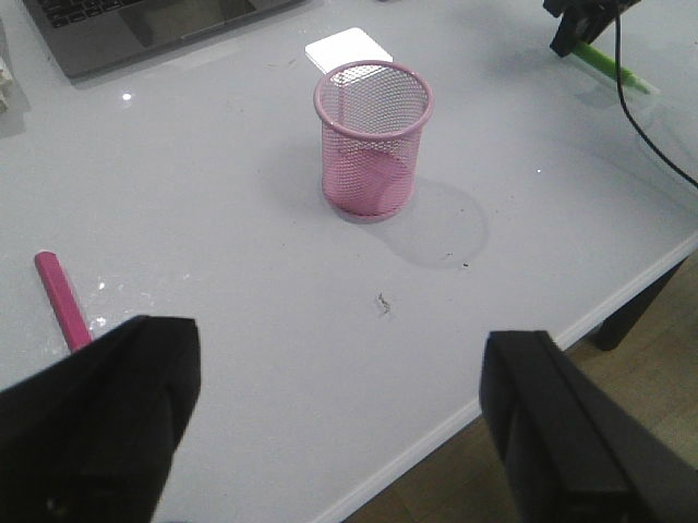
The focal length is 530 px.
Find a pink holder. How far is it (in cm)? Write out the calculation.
Location: (374, 104)
Edges: (347, 213), (382, 61)
Apparent size = sqrt((382 - 347)^2 + (213 - 61)^2) = 156 px
Physical size ≈ 12.5 cm
Distance from the camera = focal length * physical size / apparent size = 530 * 12.5 / 156 = 42.5 cm
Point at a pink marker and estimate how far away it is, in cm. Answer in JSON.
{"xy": [76, 332], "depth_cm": 37.9}
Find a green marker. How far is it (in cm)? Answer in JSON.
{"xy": [604, 64], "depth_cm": 57.0}
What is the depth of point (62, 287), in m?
0.40
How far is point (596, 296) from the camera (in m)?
0.41
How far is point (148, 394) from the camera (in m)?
0.09
